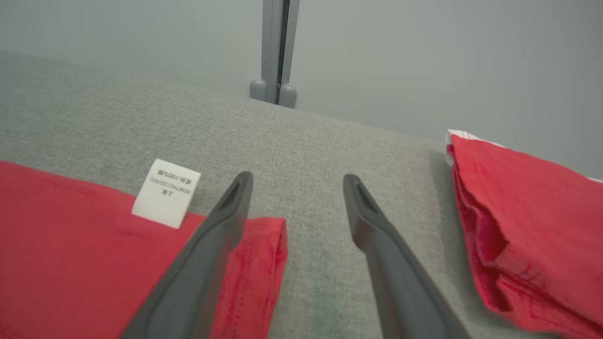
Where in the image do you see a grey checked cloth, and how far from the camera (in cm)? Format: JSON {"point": null, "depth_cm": null}
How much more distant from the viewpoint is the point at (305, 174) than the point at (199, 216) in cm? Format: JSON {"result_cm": 4.2}
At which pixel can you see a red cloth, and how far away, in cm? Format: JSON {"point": [70, 245], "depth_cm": 10.6}
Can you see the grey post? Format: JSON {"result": true}
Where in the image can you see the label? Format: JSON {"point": [166, 193]}
